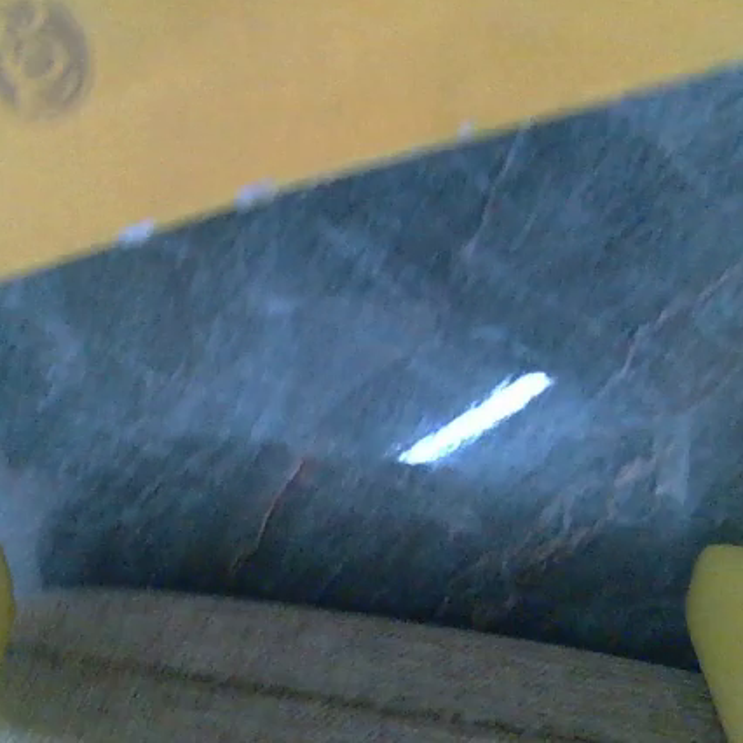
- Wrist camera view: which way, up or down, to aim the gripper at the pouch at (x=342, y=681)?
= down
